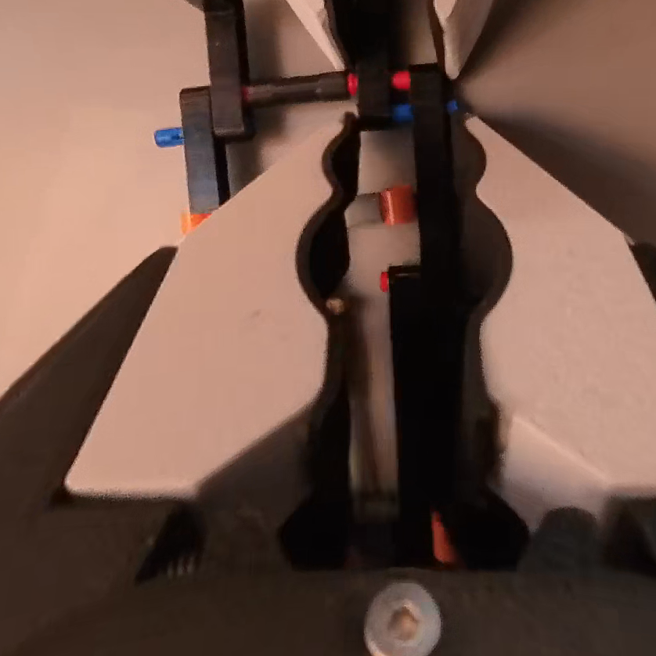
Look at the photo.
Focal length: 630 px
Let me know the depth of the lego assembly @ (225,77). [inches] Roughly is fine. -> 6 inches
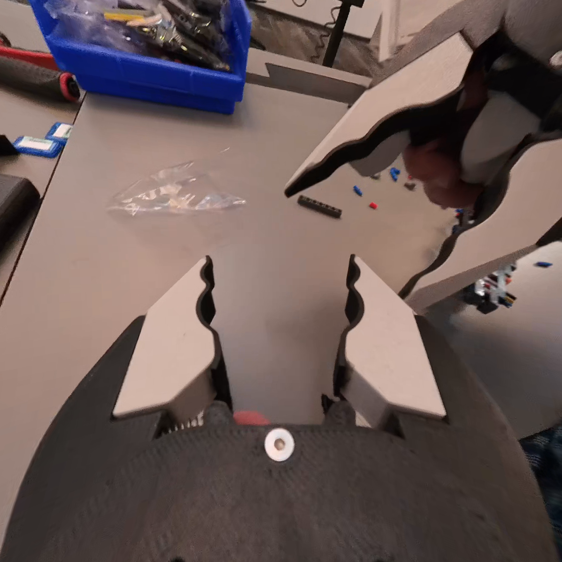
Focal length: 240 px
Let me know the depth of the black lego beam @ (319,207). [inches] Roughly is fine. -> 11 inches
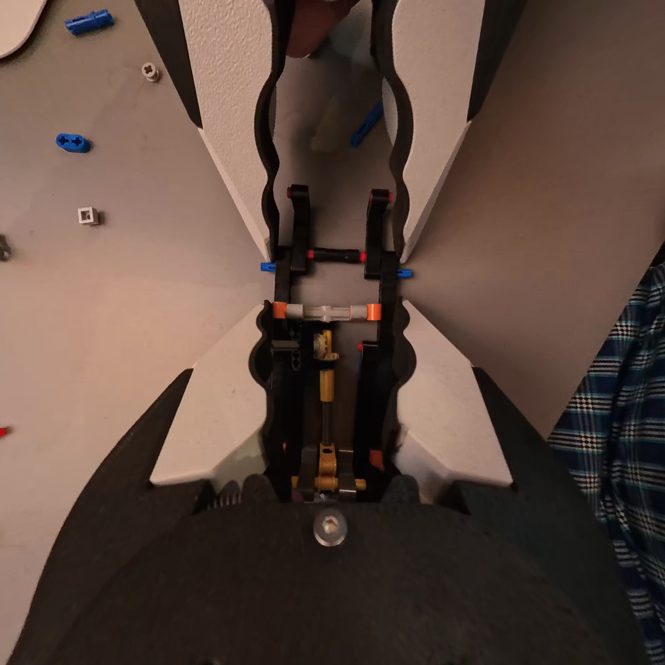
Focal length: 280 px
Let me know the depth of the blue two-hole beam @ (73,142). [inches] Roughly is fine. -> 6 inches
